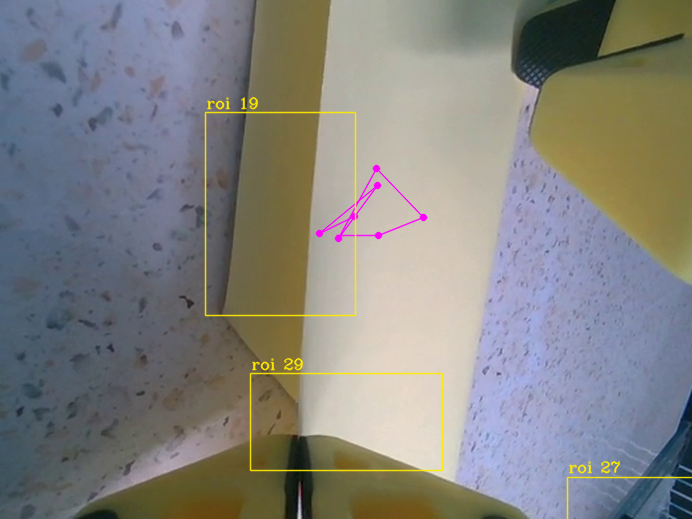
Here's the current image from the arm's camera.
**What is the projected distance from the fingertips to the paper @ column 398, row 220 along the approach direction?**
roughly 4.5cm

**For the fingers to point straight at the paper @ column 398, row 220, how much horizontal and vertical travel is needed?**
2.3cm right and 2.9cm up

